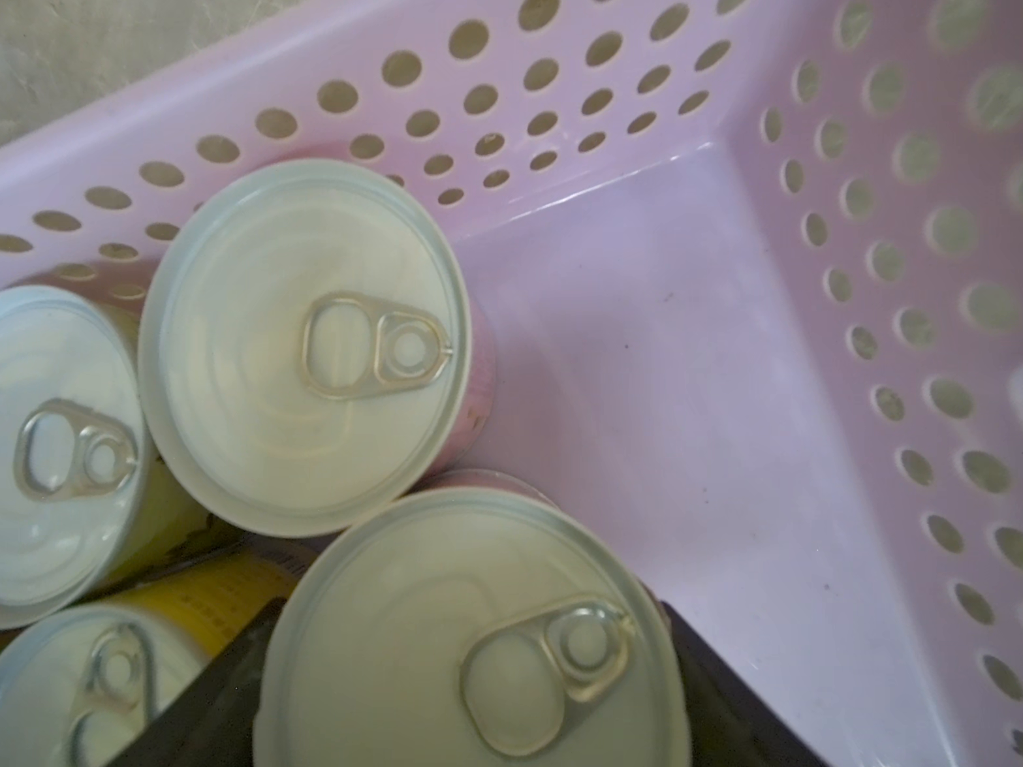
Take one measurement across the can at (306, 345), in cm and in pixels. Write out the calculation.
Actual span ≈ 7.5 cm
Opposite edges: (157, 445), (451, 250)
Span in the image = √((451 - 157)² + (445 - 250)²) = 353 px
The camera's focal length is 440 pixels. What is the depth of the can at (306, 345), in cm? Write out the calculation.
Depth = focal length × actual span / span in the image = 440 × 7.5 / 353 = 9.3 cm
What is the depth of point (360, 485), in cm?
9.0
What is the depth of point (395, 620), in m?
0.070
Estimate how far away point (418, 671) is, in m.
0.068
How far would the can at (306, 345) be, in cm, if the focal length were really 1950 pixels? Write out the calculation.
Depth = focal length × actual span / span in the image = 1950 × 7.5 / 353 = 41.4 cm
